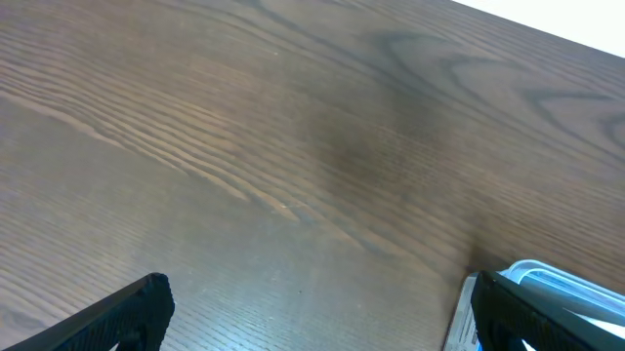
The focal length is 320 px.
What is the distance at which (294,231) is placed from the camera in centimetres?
33.7

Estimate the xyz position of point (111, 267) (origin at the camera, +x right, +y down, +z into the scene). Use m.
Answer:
(-0.210, 0.095, 0.324)

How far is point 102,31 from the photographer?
39.8cm

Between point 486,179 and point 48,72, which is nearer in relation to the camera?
point 486,179

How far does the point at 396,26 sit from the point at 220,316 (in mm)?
397

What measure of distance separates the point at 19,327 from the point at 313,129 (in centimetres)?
35.8

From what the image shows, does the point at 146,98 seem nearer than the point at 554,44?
Yes

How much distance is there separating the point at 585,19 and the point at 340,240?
0.380 meters

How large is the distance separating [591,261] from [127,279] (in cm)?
48.5

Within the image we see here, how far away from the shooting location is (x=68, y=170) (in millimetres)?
351

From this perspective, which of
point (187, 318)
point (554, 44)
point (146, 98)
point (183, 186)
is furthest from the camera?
point (554, 44)

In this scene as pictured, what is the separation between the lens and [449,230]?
339 millimetres

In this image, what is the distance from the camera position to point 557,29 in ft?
1.280

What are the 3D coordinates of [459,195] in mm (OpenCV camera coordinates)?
(159, 22, 349)

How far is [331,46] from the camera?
1.297 ft

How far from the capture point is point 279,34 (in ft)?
1.310

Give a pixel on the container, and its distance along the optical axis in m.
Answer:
[561,283], 0.326 m

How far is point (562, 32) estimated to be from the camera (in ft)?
1.282
